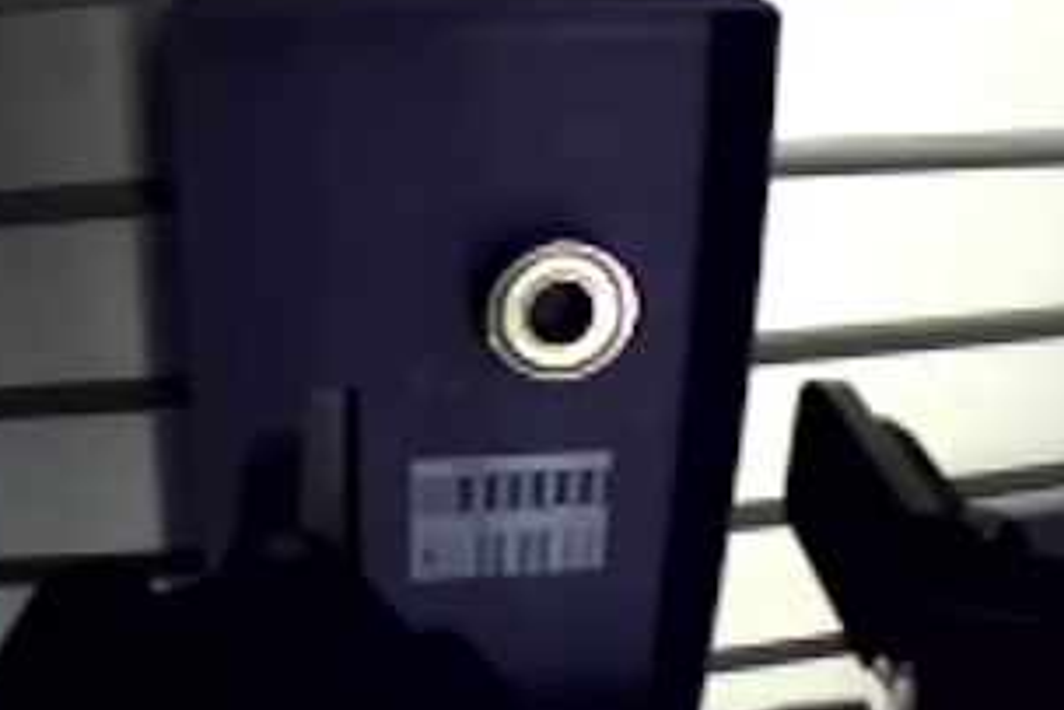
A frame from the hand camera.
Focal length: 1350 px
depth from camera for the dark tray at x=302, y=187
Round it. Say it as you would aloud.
thirty centimetres
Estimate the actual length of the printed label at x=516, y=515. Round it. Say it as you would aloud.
five centimetres
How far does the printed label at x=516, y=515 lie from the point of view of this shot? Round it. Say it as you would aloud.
thirty-three centimetres
